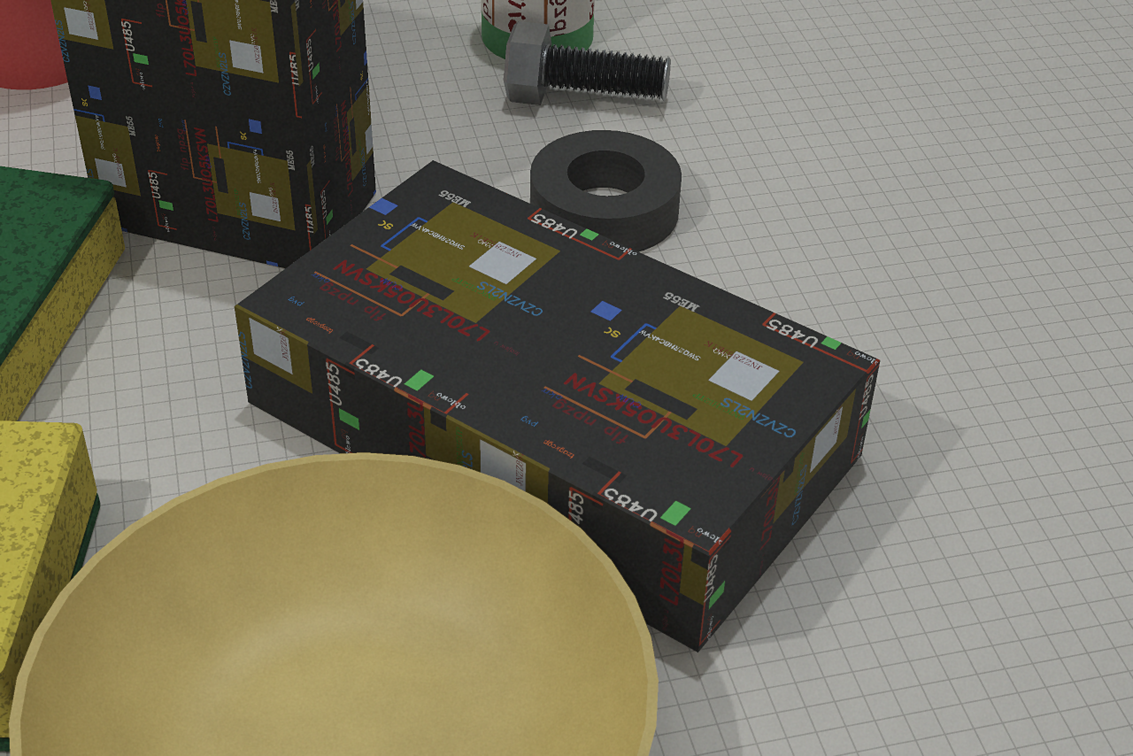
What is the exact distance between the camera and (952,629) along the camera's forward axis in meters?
0.540

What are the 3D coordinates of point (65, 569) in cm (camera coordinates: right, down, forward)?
(-15.9, 6.1, 53.2)

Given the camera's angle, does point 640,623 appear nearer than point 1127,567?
Yes

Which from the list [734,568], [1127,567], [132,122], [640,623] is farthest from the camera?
[132,122]

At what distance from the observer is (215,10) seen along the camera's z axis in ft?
1.952

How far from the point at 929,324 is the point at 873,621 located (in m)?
0.154

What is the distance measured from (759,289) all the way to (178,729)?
290 mm

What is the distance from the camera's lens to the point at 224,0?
59.1 cm

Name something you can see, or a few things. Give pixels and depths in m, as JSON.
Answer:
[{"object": "box", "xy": [566, 383], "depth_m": 0.553}, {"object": "bolt", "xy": [575, 68], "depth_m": 0.748}]

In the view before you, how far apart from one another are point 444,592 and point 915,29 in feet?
1.391

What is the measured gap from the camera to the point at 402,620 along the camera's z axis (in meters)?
0.532

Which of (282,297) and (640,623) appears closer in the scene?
(640,623)

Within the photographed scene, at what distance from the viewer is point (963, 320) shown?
25.74 inches

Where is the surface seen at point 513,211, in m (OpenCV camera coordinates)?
(-0.020, -0.062, 0.622)

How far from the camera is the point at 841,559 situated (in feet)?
1.840

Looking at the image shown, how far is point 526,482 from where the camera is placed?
21.03 inches

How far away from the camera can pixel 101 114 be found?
0.645m
